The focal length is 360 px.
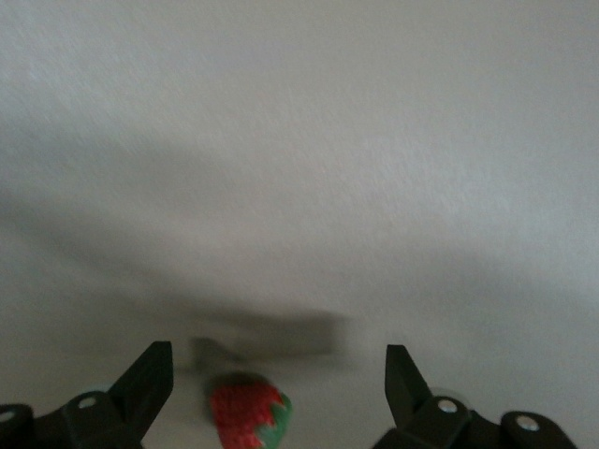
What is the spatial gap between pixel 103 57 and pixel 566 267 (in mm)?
232

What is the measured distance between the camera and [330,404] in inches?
6.71

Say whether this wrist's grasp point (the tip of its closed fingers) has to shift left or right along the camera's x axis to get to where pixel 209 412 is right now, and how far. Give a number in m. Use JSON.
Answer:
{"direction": "left", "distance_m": 0.031}

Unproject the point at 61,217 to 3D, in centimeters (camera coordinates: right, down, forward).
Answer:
(-9.5, -0.4, 14.2)

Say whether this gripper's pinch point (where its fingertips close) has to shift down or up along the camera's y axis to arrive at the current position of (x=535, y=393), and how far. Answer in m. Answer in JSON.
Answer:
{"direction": "down", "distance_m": 0.025}

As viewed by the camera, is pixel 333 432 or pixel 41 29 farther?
pixel 333 432

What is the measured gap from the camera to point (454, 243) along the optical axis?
171mm

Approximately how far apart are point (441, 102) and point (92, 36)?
0.145 m

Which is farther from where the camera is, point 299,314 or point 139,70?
point 299,314

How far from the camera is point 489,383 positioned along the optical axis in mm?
184

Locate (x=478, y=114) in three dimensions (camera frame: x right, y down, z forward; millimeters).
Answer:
(81, -52, 166)

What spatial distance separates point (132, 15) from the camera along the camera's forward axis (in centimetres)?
13.7

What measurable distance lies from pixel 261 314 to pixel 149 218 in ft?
0.205

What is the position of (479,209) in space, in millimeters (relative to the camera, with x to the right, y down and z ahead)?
(84, -9, 171)

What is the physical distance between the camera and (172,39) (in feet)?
0.461

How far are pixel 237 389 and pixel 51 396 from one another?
0.076m

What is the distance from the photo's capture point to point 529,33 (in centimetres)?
16.5

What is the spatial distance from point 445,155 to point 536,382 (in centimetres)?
13.0

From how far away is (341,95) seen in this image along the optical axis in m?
0.154

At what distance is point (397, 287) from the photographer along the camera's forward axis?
0.169m

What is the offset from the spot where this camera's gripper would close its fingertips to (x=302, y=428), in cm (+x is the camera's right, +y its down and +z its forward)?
(1.0, 3.2, 0.5)

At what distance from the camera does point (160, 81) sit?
5.58 inches

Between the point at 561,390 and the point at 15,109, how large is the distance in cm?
28.4

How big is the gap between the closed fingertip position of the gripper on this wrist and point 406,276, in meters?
0.071
